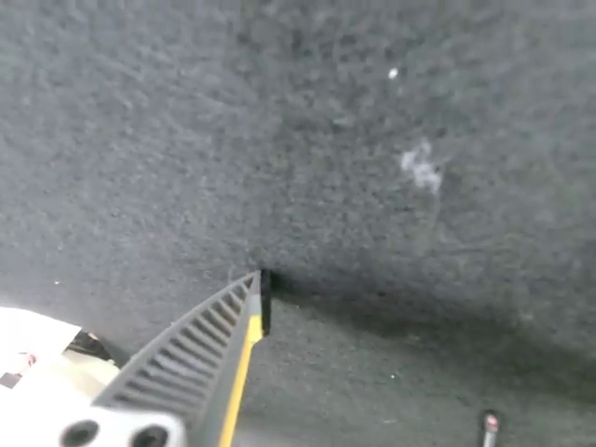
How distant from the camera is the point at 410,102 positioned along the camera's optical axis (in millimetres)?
77

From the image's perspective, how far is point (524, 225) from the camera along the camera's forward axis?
0.284 ft

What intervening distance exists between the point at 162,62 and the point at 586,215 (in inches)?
3.44

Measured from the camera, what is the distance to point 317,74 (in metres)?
0.08

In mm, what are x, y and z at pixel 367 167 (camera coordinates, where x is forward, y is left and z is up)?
(89, -17, 11)

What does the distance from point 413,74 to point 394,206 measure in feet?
0.10

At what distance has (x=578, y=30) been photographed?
0.197 ft

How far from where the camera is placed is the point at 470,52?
67mm

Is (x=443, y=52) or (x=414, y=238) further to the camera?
(x=414, y=238)

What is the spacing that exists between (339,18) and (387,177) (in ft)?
0.11

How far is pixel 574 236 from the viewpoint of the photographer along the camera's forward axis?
0.08 metres

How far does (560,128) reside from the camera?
70mm

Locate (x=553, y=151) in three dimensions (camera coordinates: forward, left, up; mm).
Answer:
(74, -46, 12)

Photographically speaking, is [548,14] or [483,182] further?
[483,182]

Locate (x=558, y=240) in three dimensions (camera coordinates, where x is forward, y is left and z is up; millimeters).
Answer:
(86, -55, -4)

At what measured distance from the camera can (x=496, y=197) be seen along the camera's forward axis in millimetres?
84

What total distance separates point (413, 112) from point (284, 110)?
25mm

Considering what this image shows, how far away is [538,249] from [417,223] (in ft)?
0.08

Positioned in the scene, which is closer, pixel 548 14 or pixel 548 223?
pixel 548 14

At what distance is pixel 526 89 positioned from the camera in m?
0.07
